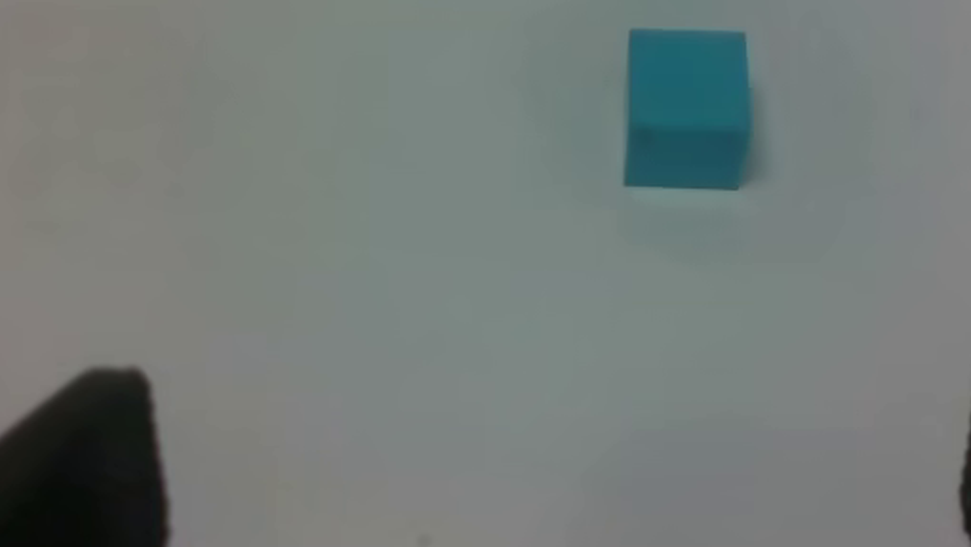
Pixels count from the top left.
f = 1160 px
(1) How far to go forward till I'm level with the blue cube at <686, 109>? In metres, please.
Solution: The remaining forward travel before the fingers are even with the blue cube at <686, 109> is 0.248 m.
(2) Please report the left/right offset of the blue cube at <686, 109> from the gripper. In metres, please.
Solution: The lateral shift required before the jaws line up with the blue cube at <686, 109> is 0.061 m right.
